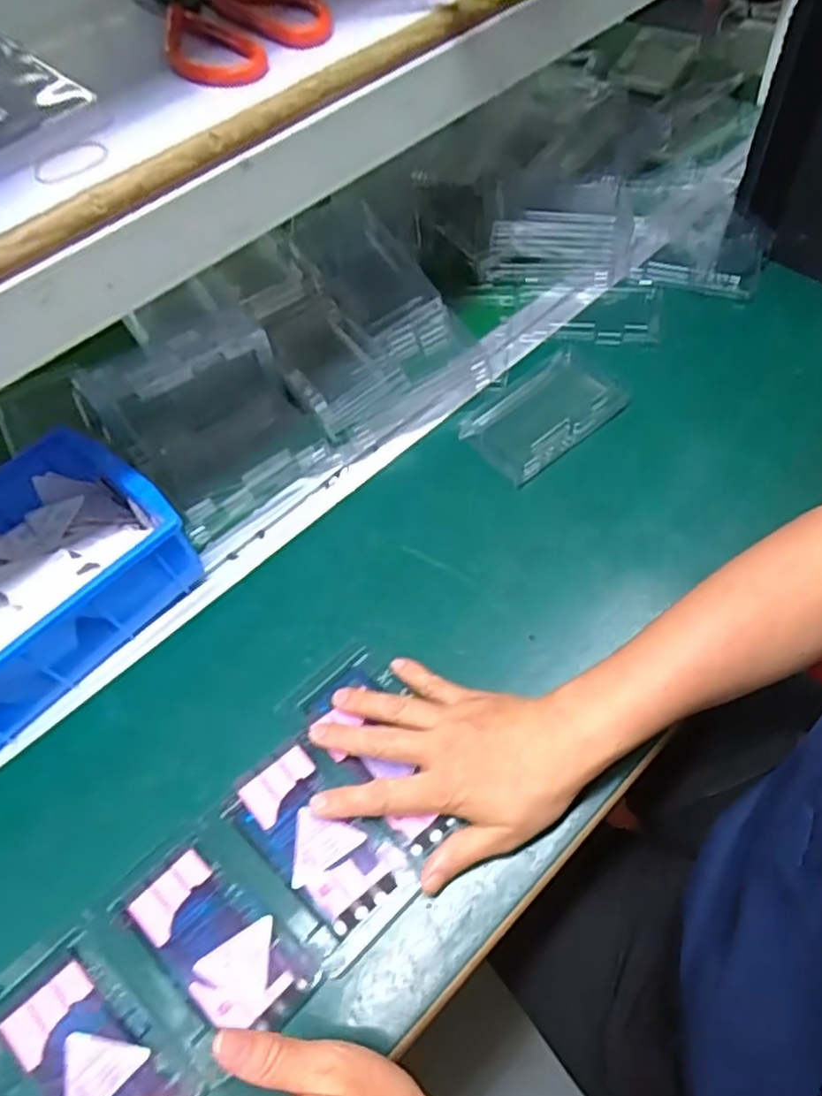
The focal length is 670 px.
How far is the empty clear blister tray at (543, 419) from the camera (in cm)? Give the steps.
Edges: (485, 461), (599, 374)
True span ~ 11.6 cm
Span in pixels = sqrt((599 - 485)**2 + (461 - 374)**2) = 143 px
Depth = focal length * true span / span in pixels = 670 * 11.6 / 143 = 54.3 cm
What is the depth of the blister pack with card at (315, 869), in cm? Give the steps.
Edges: (257, 769), (382, 930)
True span ~ 12.1 cm
Span in pixels = sqrt((382 - 257)**2 + (930 - 769)**2) = 204 px
Depth = focal length * true span / span in pixels = 670 * 12.1 / 204 = 39.7 cm
